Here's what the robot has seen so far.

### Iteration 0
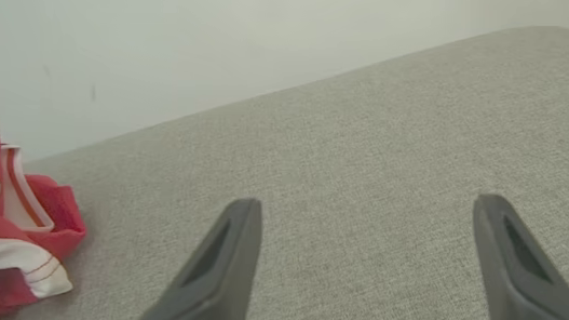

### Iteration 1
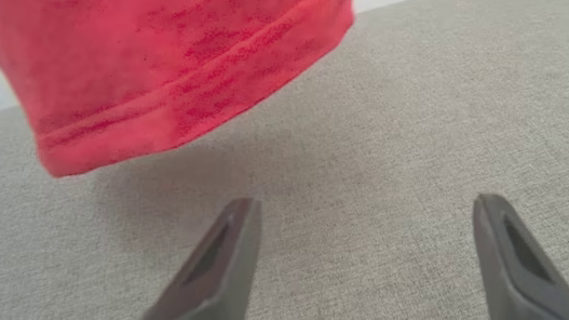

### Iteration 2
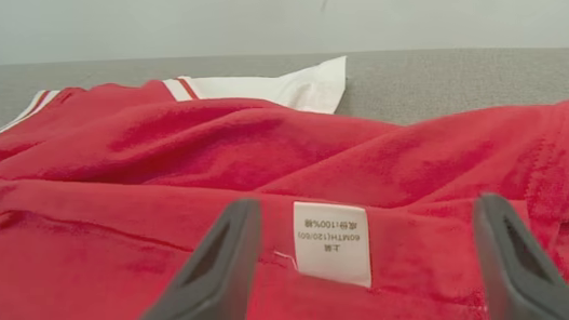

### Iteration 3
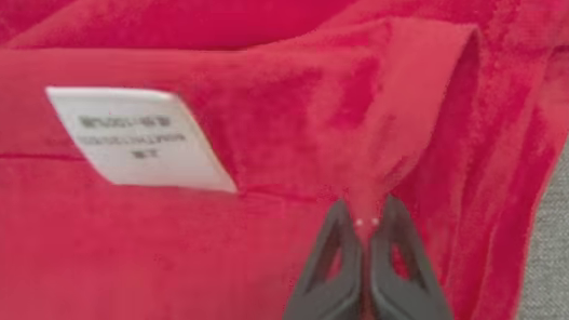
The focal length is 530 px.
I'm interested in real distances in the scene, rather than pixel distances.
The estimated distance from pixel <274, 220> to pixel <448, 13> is 69 mm.
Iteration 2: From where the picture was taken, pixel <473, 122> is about 230 mm away.
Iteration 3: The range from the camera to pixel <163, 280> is 139 mm.
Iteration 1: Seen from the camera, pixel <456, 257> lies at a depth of 208 mm.
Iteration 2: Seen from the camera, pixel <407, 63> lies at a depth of 417 mm.
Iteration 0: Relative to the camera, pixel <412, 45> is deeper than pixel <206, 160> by 276 mm.
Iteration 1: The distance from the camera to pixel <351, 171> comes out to 270 mm.
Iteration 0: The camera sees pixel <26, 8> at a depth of 615 mm.
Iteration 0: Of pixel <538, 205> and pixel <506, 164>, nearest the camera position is pixel <538, 205>.
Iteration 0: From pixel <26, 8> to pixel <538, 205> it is 565 mm.
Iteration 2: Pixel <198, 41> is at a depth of 698 mm.
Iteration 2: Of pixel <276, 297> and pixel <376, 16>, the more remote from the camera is pixel <376, 16>.
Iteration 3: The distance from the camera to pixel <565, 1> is 129 mm.
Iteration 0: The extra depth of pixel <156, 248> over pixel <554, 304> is 223 mm.
